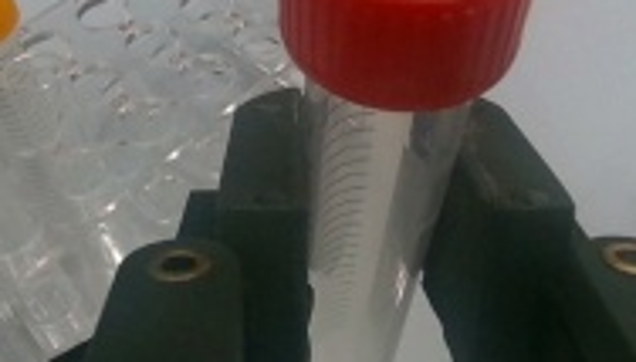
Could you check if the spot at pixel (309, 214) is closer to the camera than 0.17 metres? yep
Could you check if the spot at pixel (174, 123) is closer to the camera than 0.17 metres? nope
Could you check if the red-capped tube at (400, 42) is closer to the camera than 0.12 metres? yep
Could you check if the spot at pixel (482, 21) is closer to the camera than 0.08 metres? yep
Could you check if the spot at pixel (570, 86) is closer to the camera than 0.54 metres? yep
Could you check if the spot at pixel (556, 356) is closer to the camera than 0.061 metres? nope
